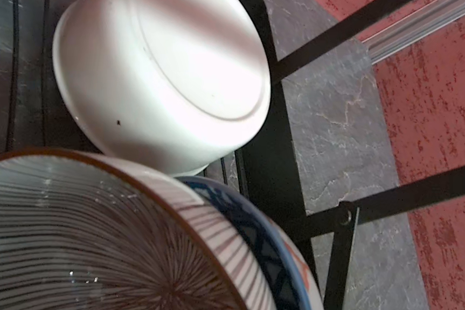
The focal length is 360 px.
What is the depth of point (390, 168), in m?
0.558
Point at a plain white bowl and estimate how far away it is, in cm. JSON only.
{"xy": [159, 55], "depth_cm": 15.3}
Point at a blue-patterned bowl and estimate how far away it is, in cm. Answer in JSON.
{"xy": [292, 282], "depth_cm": 11.0}
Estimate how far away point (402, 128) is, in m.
0.653
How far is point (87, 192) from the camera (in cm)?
11.6
